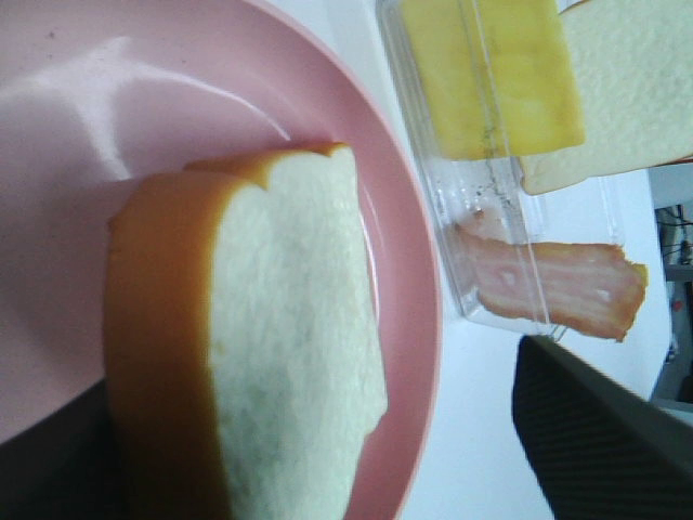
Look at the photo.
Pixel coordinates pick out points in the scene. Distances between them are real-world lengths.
Please estimate how far point (517, 289) lies from point (499, 222). Reply in plain English. Answer: roughly 35 mm
Point (517, 289) or point (69, 381): which one is farther away from the camera? Reply in plain English. Answer: Point (517, 289) sits farther back.
How far into the scene is point (406, 258), counting from the camera? Reply in plain English. Answer: Looks like 230 mm.
I need to know if point (428, 105) is closer than 160 mm to the camera. Answer: no
Distance from camera to point (499, 222) minus distance to point (590, 495): what is it? Reply in plain English. Answer: Close to 169 mm.
I need to know if point (471, 295) is closer than 690 mm to the camera. Answer: yes
